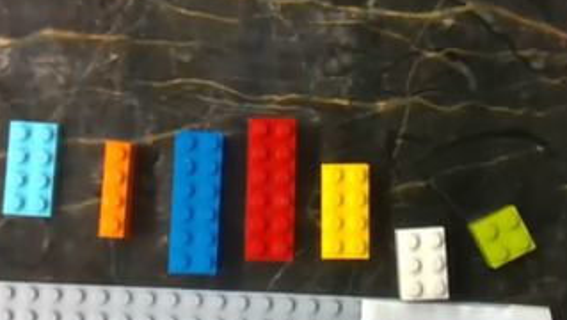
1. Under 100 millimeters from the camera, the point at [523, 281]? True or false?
False
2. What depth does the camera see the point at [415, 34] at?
281 millimeters
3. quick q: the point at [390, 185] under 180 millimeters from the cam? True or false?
False
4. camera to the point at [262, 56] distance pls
283 millimeters
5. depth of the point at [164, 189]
282 millimeters
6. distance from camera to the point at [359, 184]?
270 millimeters
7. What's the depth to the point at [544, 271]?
274 millimeters
